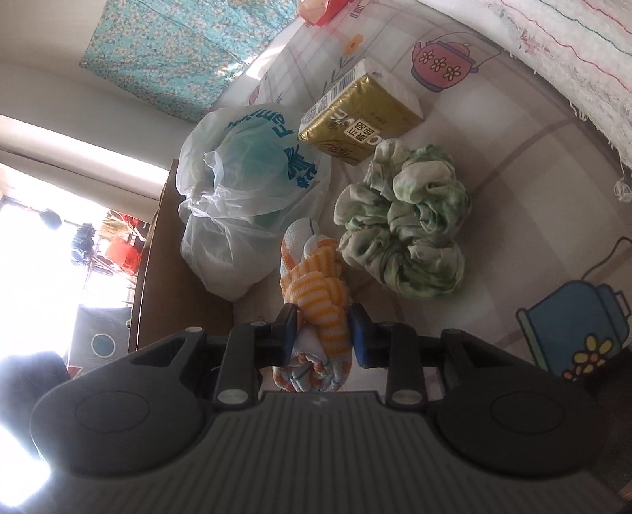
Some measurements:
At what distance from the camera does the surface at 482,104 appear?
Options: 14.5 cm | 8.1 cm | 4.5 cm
14.5 cm
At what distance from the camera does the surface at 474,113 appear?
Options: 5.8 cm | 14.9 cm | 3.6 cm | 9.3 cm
14.9 cm
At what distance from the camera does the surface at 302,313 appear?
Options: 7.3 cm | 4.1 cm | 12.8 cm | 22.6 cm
12.8 cm
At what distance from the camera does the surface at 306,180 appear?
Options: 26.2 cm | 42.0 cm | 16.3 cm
26.2 cm
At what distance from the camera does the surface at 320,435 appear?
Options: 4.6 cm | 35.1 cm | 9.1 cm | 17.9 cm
4.6 cm
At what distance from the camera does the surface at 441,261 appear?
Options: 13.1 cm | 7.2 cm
13.1 cm
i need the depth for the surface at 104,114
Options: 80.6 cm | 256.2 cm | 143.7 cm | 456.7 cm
143.7 cm
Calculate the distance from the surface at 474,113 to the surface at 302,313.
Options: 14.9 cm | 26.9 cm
14.9 cm
